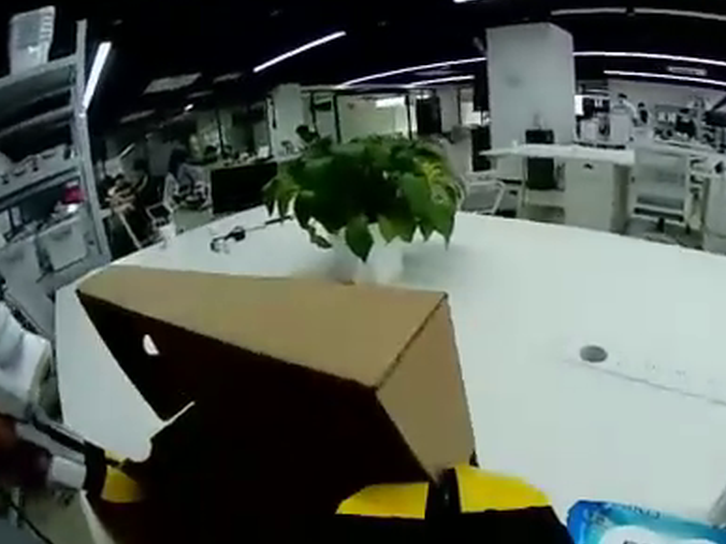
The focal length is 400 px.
Q: Is the point at (624,298) more distant from the camera than 83 centimetres?
A: nope
Q: Let me know the depth of the point at (418,100).
A: 553.0 centimetres
Q: Work out how far the point at (618,382) is from the camera's viewpoint.
A: 39.4 centimetres
Q: Could you work out the distance between the point at (618,382) and the point at (607,462)?
A: 13.8 centimetres
Q: Depth ordering question: the point at (130,247) in front of the point at (231,234) relative to the camera?
A: nope
